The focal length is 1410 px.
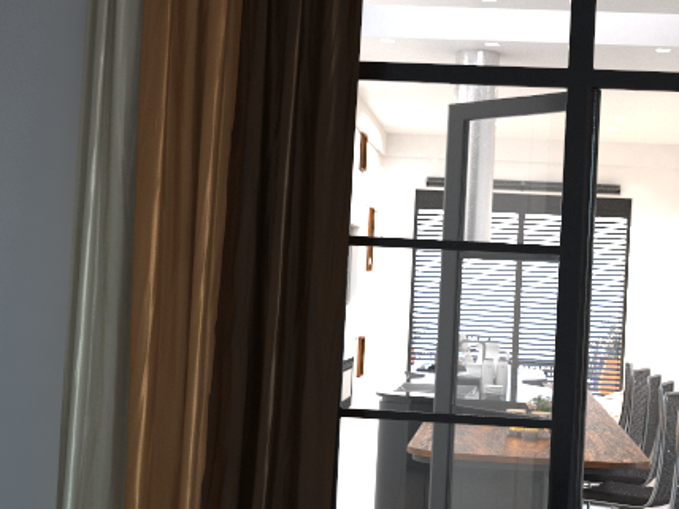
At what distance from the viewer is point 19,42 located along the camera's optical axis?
4118 mm

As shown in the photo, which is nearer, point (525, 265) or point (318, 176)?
point (318, 176)

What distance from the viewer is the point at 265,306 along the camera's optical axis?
3.94 m

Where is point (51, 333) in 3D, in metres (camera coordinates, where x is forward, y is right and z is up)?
(4.08, -0.83, -0.23)

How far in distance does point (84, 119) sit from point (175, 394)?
825 mm

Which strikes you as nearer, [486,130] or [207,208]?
[207,208]

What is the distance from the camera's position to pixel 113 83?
13.2 feet

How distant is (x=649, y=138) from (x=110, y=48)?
12.6m

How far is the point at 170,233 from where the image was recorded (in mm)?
3979

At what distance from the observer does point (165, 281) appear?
3.97 metres

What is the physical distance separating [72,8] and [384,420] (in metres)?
1.51

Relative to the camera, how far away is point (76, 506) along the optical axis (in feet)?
13.0

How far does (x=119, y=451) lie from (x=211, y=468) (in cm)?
28

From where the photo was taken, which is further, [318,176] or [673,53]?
[673,53]

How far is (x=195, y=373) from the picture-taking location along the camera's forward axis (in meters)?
3.88

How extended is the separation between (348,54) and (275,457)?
1.12 metres

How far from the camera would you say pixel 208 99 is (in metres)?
3.93

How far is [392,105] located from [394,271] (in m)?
0.50

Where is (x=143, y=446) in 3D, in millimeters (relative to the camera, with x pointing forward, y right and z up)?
(3906, -541, -531)

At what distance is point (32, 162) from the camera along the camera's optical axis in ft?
13.5

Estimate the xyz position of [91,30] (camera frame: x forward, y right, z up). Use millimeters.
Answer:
(4049, -709, 640)
